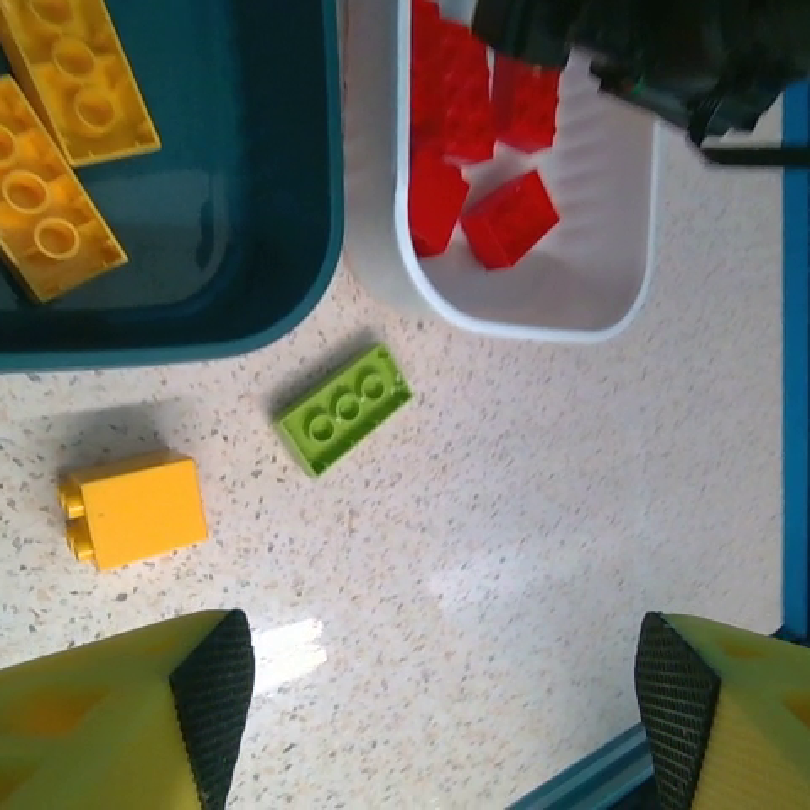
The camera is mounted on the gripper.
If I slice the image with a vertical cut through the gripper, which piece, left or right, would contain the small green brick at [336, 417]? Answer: left
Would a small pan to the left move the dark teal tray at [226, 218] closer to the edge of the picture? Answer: no
